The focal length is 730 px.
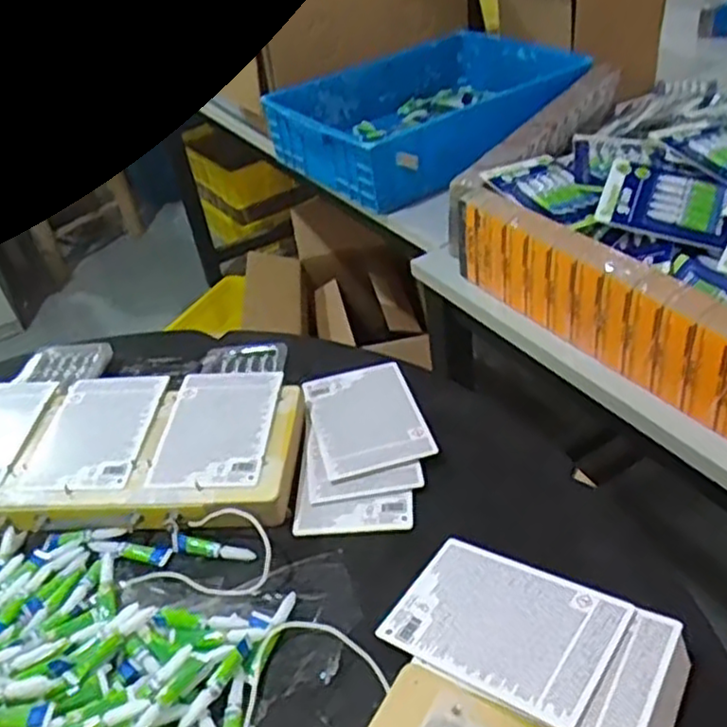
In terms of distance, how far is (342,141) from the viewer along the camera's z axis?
1.155 meters

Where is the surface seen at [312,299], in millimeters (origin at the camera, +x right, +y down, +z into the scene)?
(-126, -159, 1805)

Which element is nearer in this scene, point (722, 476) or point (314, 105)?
point (722, 476)

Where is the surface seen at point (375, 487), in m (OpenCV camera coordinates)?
(0.012, 0.123, 0.722)

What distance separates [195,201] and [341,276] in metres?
0.807

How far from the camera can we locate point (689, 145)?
96.5cm

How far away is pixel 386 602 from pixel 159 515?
234 millimetres

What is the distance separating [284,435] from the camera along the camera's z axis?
2.471ft

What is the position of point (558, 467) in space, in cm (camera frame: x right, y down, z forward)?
(19.1, 10.2, 71.6)

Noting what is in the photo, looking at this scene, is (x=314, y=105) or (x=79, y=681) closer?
(x=79, y=681)

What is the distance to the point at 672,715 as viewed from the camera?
0.505m

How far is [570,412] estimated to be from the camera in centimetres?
134.8

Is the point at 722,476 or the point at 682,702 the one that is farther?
the point at 722,476

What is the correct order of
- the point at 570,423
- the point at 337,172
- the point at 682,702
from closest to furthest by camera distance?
the point at 682,702
the point at 337,172
the point at 570,423

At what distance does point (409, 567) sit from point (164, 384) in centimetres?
36.2

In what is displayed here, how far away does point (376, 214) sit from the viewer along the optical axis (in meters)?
1.187

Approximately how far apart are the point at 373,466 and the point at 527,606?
0.219 metres

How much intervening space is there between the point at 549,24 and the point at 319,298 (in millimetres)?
796

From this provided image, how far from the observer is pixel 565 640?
54.2cm

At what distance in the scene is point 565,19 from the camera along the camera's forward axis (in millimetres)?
1298

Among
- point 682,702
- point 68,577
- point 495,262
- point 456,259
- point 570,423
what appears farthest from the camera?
point 570,423

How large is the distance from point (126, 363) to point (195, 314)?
136.0cm

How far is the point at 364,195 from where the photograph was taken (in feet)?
3.850
